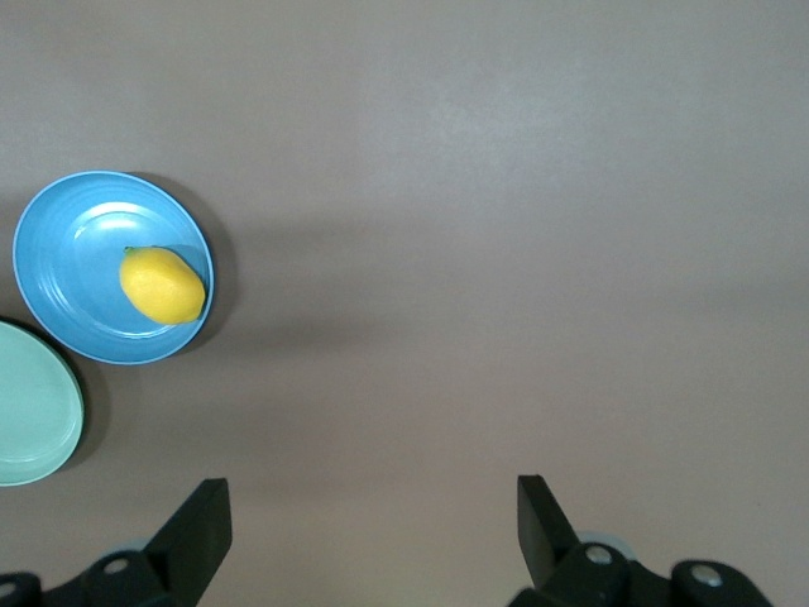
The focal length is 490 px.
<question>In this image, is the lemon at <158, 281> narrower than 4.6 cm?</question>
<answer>no</answer>
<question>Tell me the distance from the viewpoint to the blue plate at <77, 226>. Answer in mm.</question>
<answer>The blue plate at <77, 226> sits about 491 mm away.</answer>
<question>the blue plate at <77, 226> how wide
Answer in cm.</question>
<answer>Somewhere near 19.3 cm.</answer>
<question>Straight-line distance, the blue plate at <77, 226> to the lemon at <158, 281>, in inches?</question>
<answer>Around 4.8 in.</answer>
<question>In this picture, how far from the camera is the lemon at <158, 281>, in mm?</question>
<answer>The camera is 453 mm from the lemon at <158, 281>.</answer>
